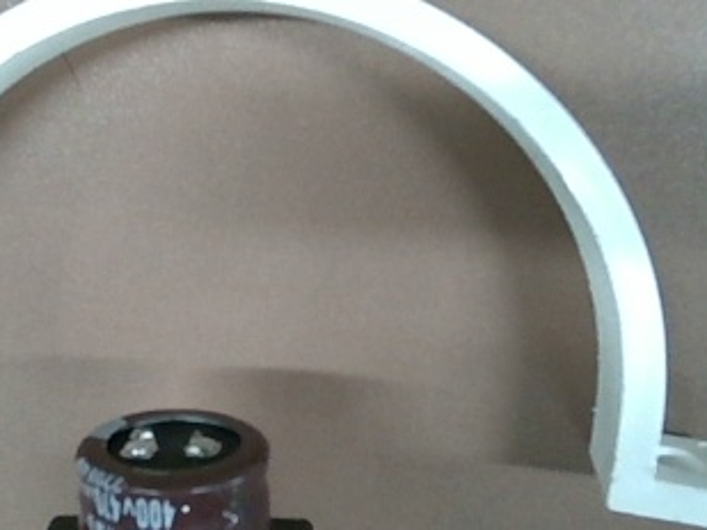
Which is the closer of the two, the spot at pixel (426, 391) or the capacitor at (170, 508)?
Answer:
The capacitor at (170, 508)
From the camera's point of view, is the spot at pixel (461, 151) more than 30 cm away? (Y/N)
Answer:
N
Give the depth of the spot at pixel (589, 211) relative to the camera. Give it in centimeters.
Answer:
Approx. 15.5 cm
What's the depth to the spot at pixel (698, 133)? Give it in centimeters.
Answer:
Approx. 17.8 cm
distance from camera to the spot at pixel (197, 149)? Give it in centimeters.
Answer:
Approx. 17.5 cm
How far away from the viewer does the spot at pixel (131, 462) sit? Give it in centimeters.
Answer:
Approx. 13.4 cm
